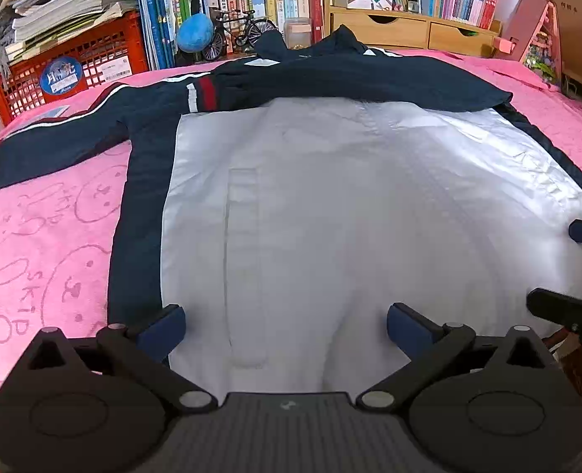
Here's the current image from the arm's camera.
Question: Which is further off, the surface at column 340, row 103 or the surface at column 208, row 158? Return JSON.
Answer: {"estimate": "surface at column 340, row 103"}

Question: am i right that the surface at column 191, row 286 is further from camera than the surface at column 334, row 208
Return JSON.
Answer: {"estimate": false}

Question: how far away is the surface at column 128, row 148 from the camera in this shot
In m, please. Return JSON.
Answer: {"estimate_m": 0.280}

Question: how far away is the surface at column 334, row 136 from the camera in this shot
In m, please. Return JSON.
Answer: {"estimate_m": 0.253}

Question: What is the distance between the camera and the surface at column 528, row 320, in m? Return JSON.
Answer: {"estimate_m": 0.133}

